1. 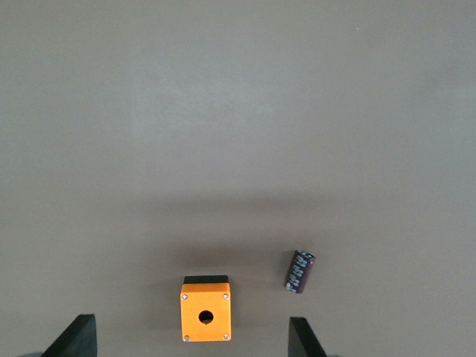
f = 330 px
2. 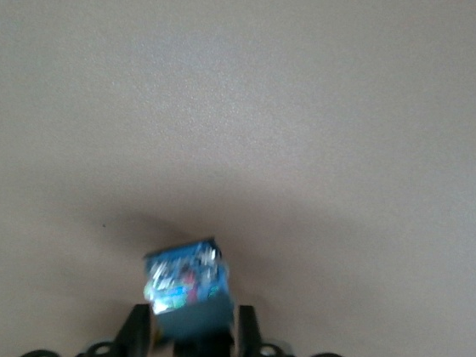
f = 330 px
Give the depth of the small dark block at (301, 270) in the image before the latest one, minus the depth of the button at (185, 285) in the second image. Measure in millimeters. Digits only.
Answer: 367
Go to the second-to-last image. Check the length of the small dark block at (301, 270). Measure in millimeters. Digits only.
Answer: 65
